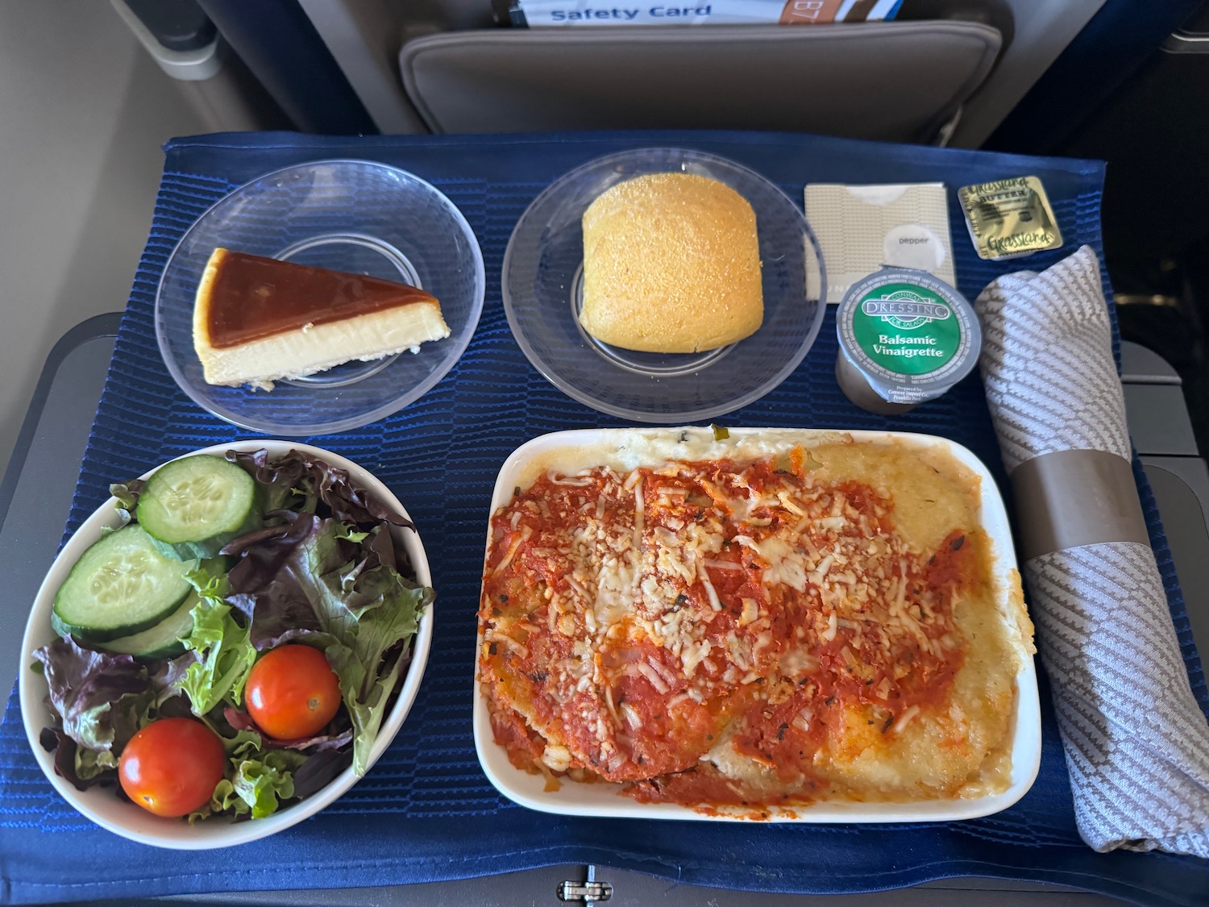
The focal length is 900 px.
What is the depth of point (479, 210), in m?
0.351
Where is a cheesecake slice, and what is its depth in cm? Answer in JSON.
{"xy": [300, 319], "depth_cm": 31.3}
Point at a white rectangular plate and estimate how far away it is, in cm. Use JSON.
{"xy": [817, 810], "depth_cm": 25.5}
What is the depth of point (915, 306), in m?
0.300
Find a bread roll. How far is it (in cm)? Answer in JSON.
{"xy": [672, 265], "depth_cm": 30.7}
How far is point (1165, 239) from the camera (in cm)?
40.7
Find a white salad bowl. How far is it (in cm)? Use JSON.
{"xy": [205, 829], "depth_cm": 24.8}
